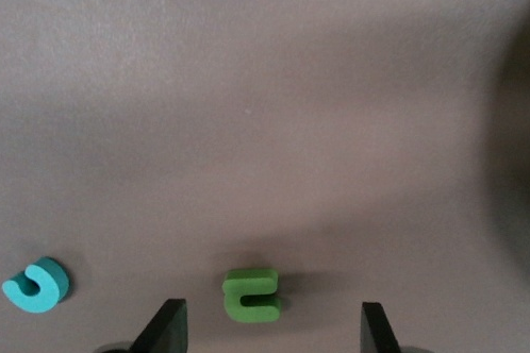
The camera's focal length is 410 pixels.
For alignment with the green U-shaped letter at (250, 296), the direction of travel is left.
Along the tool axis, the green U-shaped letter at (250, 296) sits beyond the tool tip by 2.3 cm.
